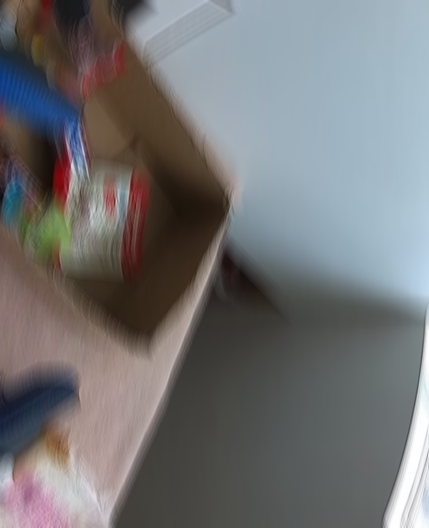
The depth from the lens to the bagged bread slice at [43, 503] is 175 mm.
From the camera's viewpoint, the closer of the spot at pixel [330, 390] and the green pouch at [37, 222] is the green pouch at [37, 222].
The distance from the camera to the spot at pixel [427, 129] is 296 mm.
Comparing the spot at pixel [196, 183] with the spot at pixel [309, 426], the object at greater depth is the spot at pixel [309, 426].
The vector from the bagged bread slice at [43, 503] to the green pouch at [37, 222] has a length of 192 mm.
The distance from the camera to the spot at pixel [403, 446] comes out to 490 mm.
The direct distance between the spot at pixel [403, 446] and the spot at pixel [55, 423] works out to 564 mm.
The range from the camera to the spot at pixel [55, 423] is 228 mm.
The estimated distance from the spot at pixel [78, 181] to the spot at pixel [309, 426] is 607 mm.
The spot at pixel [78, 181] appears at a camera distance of 231 mm.
